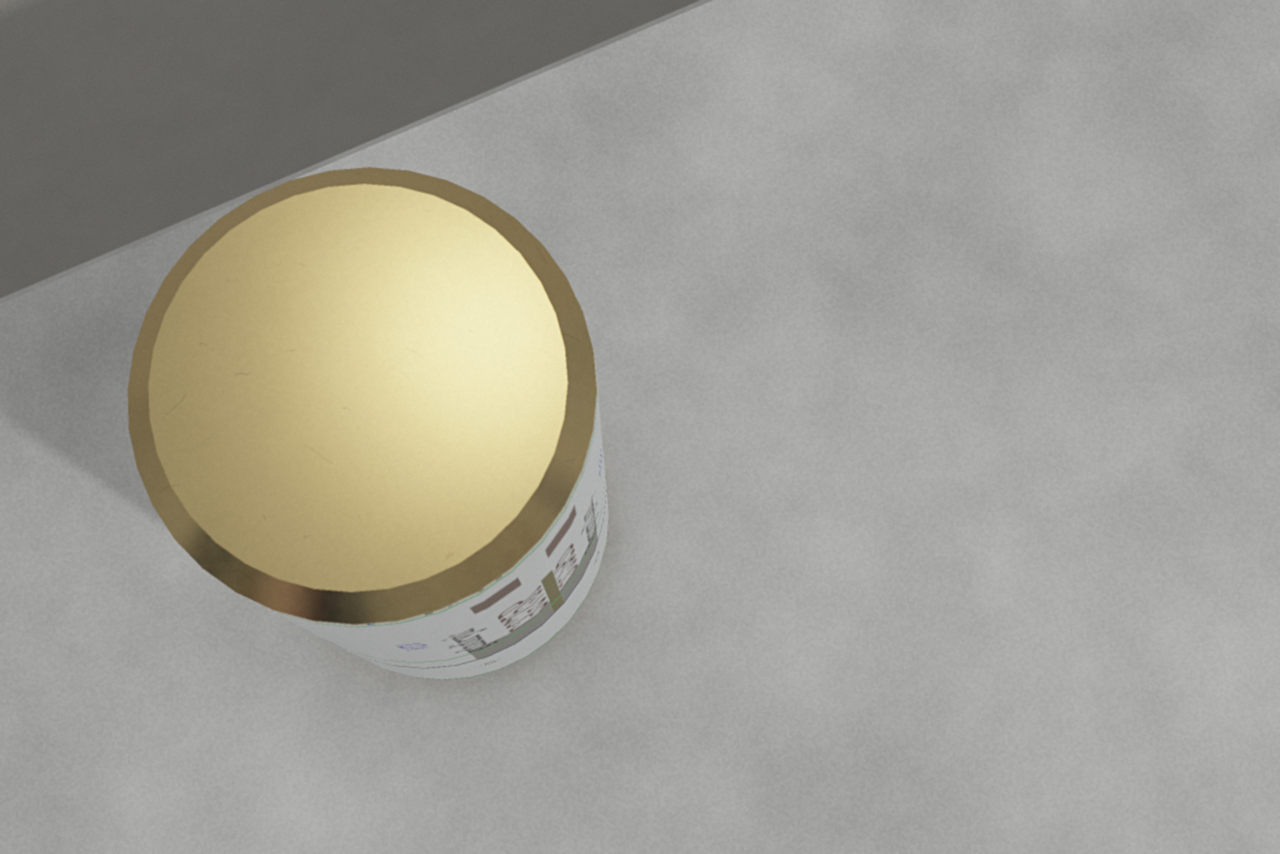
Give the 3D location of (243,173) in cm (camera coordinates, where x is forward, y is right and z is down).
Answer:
(81.2, -18.2, -11.7)

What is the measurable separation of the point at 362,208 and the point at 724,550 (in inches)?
5.45

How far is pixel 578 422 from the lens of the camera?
0.245 meters

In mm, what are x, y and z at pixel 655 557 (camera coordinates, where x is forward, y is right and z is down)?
(362, 3, 27)

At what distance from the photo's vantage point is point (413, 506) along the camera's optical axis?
241mm

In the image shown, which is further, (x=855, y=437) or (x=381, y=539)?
(x=855, y=437)

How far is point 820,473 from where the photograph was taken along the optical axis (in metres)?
0.366

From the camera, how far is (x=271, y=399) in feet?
0.800

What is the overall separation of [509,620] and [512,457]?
5.4 cm

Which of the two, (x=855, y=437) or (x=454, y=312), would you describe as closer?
(x=454, y=312)

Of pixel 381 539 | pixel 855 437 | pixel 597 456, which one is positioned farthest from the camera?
pixel 855 437

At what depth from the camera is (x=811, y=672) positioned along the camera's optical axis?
35.8cm

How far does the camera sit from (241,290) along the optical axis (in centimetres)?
24.7

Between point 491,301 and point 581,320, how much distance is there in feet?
0.043

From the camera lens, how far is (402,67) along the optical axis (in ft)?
2.565

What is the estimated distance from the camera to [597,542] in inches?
12.86

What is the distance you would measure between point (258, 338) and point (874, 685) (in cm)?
16.3

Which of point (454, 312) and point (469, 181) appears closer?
point (454, 312)

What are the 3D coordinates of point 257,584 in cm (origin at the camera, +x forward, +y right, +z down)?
(24.0, -5.2, 2.1)

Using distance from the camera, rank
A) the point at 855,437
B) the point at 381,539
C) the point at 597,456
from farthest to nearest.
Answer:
the point at 855,437
the point at 597,456
the point at 381,539

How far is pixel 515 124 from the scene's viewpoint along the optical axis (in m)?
0.382

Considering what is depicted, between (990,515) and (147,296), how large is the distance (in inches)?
7.19

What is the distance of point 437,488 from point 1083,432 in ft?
0.573
